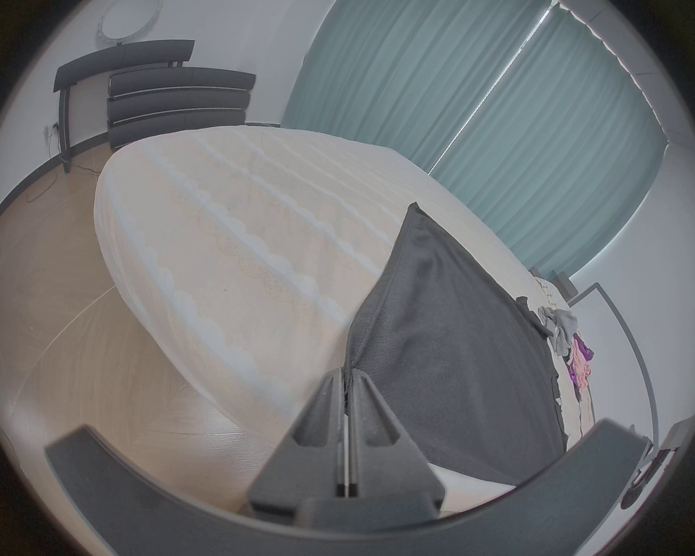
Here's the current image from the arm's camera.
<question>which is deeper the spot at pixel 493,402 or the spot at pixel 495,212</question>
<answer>The farther one is the spot at pixel 495,212.</answer>
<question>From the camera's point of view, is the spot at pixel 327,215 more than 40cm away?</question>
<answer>no</answer>
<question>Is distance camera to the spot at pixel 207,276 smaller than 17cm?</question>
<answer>yes</answer>
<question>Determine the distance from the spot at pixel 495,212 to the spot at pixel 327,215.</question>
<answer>Roughly 170.8cm in a straight line.</answer>
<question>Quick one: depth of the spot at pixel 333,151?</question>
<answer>Roughly 43.2cm.</answer>
